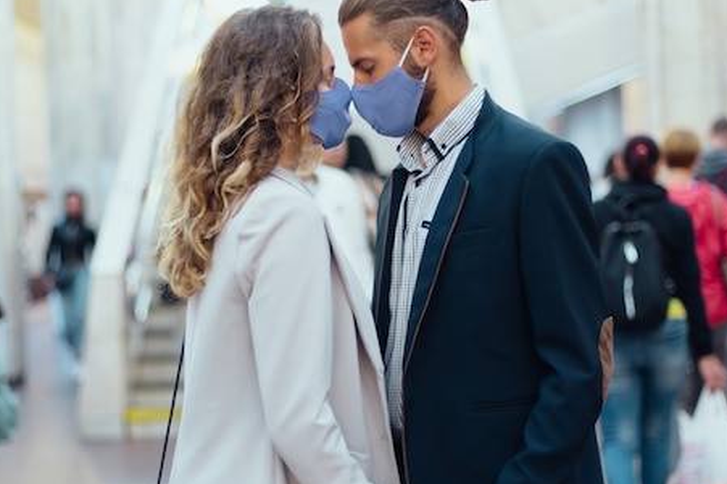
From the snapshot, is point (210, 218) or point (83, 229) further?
point (83, 229)

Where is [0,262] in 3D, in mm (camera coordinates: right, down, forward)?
(-3179, 175, 10998)

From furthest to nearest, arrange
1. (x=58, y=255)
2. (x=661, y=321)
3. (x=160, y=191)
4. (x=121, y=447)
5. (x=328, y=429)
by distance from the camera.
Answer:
(x=58, y=255) → (x=160, y=191) → (x=121, y=447) → (x=661, y=321) → (x=328, y=429)

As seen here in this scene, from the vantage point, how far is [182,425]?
2.11 meters

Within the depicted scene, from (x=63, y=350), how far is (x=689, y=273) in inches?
440

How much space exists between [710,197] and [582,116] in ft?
48.5

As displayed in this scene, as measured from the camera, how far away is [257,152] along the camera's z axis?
209 centimetres

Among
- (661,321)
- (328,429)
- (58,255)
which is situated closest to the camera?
(328,429)

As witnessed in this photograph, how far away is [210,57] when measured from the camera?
7.00 ft

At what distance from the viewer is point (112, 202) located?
29.8ft

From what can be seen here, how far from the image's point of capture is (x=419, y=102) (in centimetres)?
229

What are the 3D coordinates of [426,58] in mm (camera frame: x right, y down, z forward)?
(110, -322, 2249)

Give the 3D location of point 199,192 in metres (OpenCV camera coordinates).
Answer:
(-0.27, -0.08, 2.10)

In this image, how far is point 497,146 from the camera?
2.21 metres

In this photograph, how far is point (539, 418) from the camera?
6.83 ft

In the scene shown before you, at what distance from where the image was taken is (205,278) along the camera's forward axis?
208 cm

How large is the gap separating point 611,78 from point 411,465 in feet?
47.3

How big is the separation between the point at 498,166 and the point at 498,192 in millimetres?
48

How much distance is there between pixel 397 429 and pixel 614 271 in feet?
9.69

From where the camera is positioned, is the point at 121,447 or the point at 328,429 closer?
the point at 328,429

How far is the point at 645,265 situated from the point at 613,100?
606 inches

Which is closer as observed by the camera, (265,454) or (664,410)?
(265,454)

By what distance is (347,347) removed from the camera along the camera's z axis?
6.81ft
